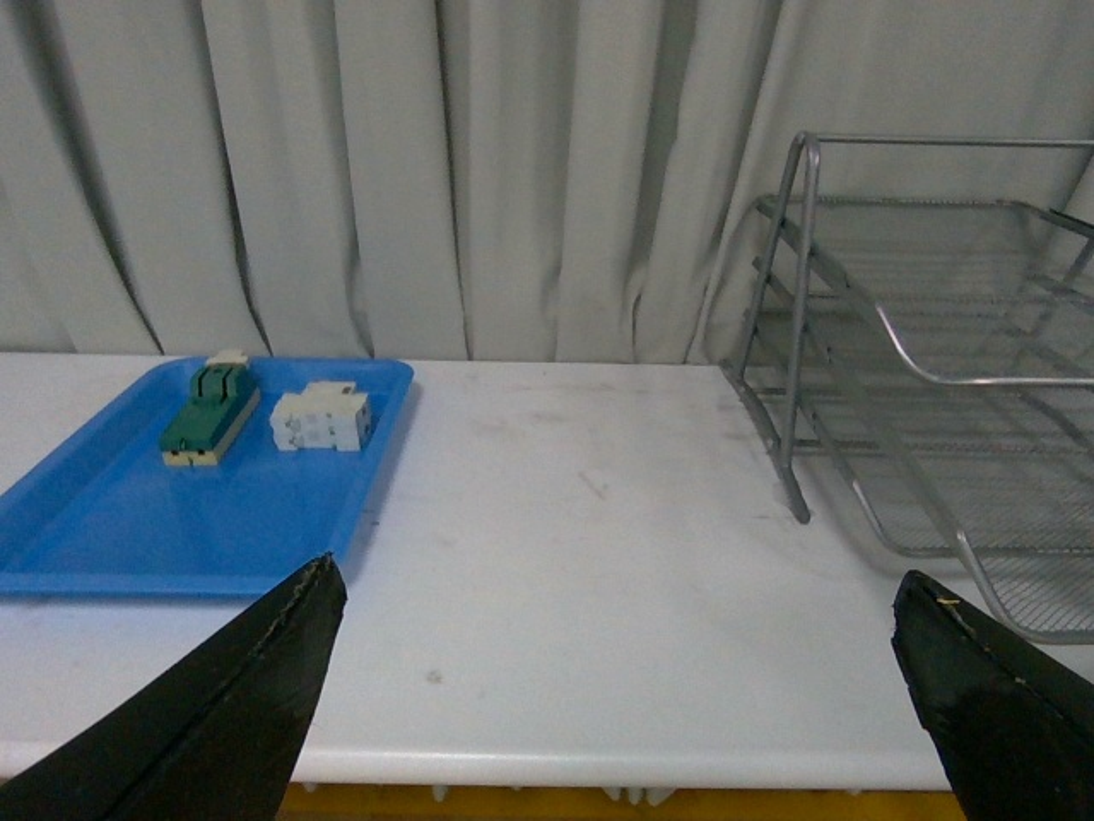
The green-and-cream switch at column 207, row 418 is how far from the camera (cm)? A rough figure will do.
59 centimetres
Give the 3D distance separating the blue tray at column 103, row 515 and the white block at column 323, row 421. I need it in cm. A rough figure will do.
18 centimetres
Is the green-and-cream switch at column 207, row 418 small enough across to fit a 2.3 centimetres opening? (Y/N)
N
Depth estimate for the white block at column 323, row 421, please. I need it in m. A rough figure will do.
0.58 metres
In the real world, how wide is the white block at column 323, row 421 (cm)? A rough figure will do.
9 centimetres
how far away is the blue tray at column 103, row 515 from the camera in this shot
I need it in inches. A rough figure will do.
20 inches
